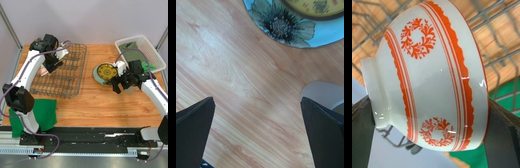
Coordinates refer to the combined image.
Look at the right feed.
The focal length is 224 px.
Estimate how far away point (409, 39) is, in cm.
13.0
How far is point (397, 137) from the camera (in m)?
0.517
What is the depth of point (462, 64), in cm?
11.8
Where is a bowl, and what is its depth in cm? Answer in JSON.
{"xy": [429, 77], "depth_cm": 12.1}
